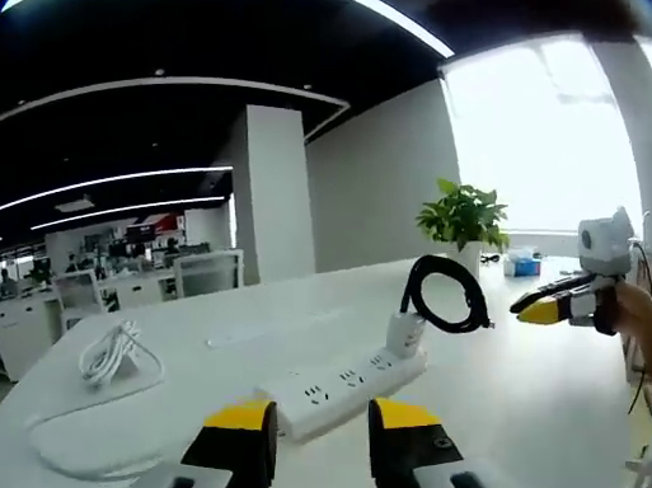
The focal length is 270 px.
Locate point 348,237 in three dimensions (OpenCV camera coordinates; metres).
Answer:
(0.299, -0.093, 3.517)

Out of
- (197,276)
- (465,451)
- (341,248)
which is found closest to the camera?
(465,451)

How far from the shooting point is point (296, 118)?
3.049 metres

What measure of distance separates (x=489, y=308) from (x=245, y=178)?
281.8cm

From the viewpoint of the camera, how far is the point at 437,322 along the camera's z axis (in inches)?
10.82

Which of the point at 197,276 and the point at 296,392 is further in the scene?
the point at 197,276

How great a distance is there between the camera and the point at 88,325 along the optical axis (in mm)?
516

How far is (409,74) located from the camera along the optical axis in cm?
246.5

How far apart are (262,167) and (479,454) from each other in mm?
2997

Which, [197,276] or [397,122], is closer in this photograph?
[197,276]

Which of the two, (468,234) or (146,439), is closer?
(146,439)

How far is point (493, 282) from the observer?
738 millimetres

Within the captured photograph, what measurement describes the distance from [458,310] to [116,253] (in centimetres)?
545.2

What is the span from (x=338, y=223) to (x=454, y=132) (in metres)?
1.957

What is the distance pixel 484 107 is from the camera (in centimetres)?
196.3

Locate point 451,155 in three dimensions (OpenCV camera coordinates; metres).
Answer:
(1.192, -0.872, 2.275)

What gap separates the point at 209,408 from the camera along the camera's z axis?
224 millimetres

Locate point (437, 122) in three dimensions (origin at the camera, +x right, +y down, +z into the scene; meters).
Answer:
(1.105, -1.237, 2.324)

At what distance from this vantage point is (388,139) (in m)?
2.833

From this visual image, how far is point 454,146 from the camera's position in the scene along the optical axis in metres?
2.235

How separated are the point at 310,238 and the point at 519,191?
2.320m

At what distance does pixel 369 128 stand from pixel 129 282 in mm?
3036

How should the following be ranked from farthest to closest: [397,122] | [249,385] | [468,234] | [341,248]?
[341,248], [397,122], [468,234], [249,385]
